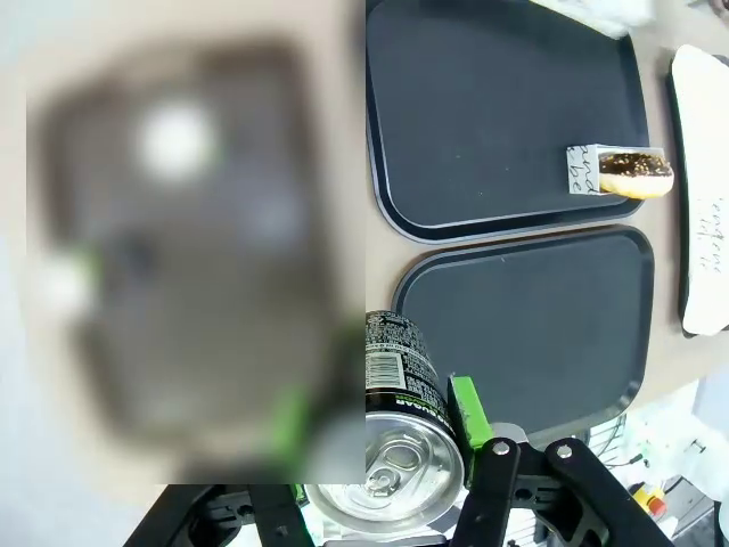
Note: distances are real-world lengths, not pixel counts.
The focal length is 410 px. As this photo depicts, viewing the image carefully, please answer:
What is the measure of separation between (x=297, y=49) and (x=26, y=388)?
50.7 cm

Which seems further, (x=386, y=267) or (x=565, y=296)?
(x=565, y=296)

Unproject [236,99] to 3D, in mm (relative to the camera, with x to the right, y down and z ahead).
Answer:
(-118, -166, 345)

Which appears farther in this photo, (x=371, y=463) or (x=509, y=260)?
(x=509, y=260)

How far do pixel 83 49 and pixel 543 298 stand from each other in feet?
1.87

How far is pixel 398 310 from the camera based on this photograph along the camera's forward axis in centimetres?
40.6

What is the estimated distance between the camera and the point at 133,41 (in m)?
0.32

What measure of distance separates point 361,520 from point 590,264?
41.2 centimetres

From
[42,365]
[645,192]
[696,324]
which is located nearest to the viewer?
[645,192]

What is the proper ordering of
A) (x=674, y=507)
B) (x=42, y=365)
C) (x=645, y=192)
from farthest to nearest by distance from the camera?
(x=674, y=507) > (x=42, y=365) > (x=645, y=192)

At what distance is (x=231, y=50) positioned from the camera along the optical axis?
0.33 meters

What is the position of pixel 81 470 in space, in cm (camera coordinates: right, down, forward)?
(-37.6, 25.4, 41.4)

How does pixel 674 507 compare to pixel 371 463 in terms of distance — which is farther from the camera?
pixel 674 507

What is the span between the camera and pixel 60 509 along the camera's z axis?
43.1 centimetres

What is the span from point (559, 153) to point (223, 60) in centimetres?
35.2

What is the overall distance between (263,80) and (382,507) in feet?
1.17

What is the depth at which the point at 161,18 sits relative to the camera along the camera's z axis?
1.041 feet

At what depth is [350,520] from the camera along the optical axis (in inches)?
4.82

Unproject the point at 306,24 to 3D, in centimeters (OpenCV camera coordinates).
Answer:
(-5.5, -24.1, 33.8)

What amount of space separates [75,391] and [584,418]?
643 mm

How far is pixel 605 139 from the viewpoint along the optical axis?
394mm

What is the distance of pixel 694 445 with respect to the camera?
22.28 inches

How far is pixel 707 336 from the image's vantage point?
49.2 cm
